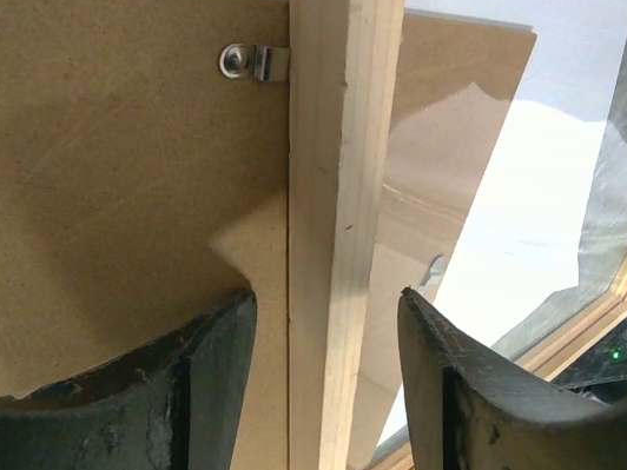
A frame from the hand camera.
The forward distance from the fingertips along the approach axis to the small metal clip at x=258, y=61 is 21 millimetres.
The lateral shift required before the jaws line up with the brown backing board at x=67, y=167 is 49 millimetres left.
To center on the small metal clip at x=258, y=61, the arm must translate left.
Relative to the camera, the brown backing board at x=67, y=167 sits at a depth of 101 millimetres.
